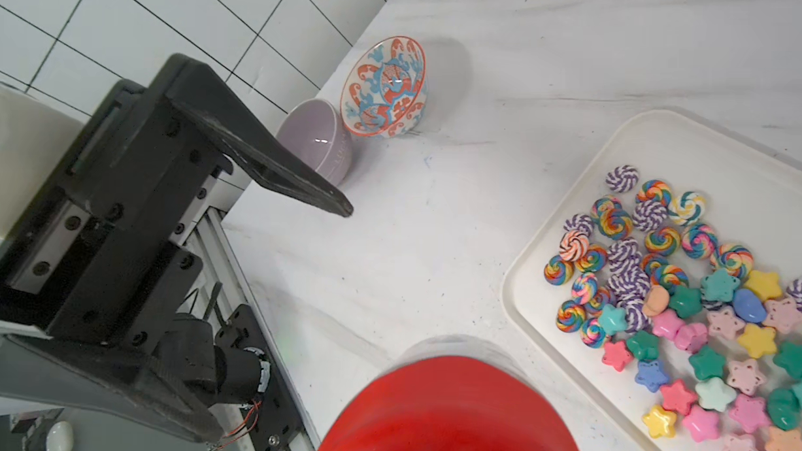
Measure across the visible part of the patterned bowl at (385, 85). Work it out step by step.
Real size ≈ 10.4 cm
Edges: (344, 86), (425, 86)
Apparent size = 425 - 344 = 81 px
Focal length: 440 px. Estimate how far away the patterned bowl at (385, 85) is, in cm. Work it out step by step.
Depth = focal length * real size / apparent size = 440 * 10.4 / 81 = 56.5 cm
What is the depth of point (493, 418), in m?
0.083
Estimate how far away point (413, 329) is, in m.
0.471
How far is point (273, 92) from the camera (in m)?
0.666
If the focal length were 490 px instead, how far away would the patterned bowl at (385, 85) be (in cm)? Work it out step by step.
Depth = focal length * real size / apparent size = 490 * 10.4 / 81 = 62.9 cm
